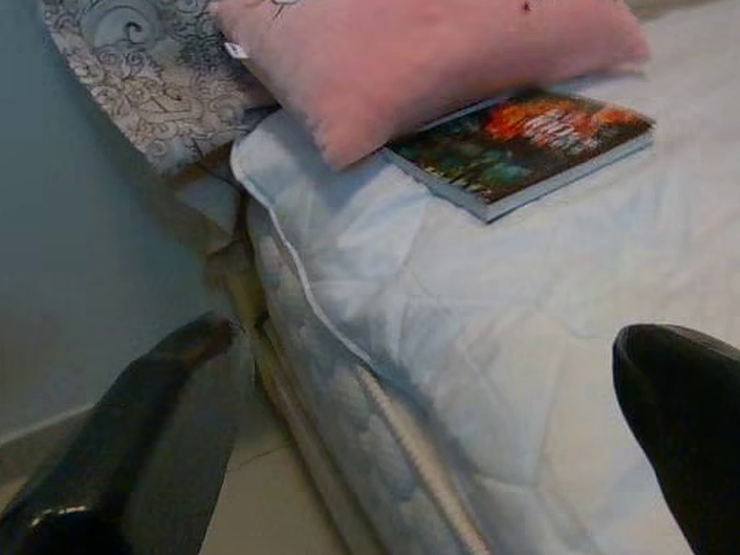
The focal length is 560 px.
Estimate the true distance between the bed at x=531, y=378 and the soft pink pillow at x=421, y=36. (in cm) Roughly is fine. 35 cm
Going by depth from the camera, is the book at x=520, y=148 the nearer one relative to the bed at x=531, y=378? Nope
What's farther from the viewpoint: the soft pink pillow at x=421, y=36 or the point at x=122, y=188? The point at x=122, y=188
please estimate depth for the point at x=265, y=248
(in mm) 674 mm
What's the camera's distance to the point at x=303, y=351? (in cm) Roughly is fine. 61 cm
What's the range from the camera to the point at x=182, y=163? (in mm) 638 mm
